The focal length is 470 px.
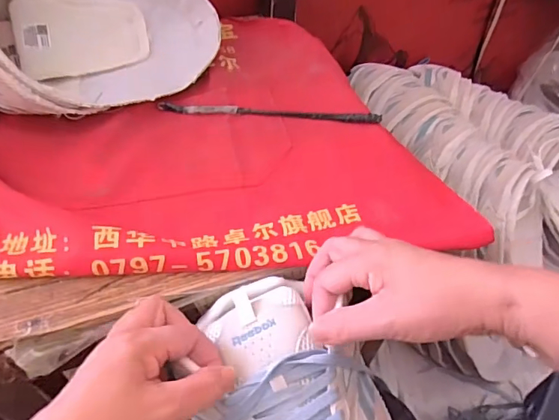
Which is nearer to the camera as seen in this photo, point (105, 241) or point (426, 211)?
point (105, 241)

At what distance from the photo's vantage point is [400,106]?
0.667 meters

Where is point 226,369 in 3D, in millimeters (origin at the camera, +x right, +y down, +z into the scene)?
(-35, 105, 311)

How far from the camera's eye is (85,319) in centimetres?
35.8

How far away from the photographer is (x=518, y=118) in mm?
717

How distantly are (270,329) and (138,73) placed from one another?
31.0 cm

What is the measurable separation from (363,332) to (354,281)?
3.6 cm

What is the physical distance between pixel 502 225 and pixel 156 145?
0.412 m

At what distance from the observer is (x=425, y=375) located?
30.09 inches

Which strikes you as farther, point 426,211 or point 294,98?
point 294,98

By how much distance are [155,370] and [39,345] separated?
12.2cm

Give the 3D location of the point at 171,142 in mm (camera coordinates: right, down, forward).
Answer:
(-106, -66, 467)

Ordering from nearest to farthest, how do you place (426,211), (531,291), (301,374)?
(531,291) → (301,374) → (426,211)

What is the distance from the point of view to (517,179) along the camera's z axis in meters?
0.590

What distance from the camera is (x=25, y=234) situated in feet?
1.275

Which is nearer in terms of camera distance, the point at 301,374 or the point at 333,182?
the point at 301,374

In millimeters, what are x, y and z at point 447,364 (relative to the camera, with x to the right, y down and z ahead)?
(275, 251, 769)

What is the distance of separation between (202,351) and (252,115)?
264 millimetres

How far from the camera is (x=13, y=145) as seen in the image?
446 millimetres

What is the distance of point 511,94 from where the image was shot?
98.0cm

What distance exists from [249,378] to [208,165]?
209 millimetres

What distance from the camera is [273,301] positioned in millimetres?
348

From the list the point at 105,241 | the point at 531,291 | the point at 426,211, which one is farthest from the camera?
the point at 426,211
